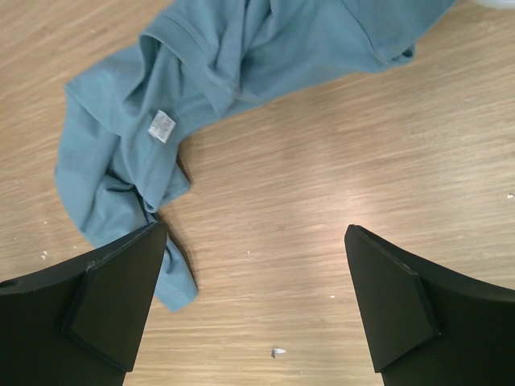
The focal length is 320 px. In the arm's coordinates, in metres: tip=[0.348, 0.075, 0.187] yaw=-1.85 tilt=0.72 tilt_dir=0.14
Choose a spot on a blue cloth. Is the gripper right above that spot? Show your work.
Blue cloth: pixel (212, 59)
Going straight down, the gripper lands at: (316, 173)
Error right in the picture ≈ -0.082 m
Error up in the picture ≈ 0.100 m
Picture right, in the arm's axes = (cos(yaw), sin(yaw)) = (cos(-1.85), sin(-1.85)) = (-0.276, -0.961)
Picture up, in the arm's axes = (-sin(yaw), cos(yaw)) = (0.961, -0.276)
Move = error right × picture right + error up × picture up = -0.082 × (-0.276, -0.961) + 0.100 × (0.961, -0.276) = (0.119, 0.051) m
New position = tip + move = (0.348, 0.075) + (0.119, 0.051) = (0.467, 0.126) m
Distance to move = √(0.119² + 0.051²) = 0.129 m
Lined up (within 0.02 m)? 0.129 ≥ 0.02, so no
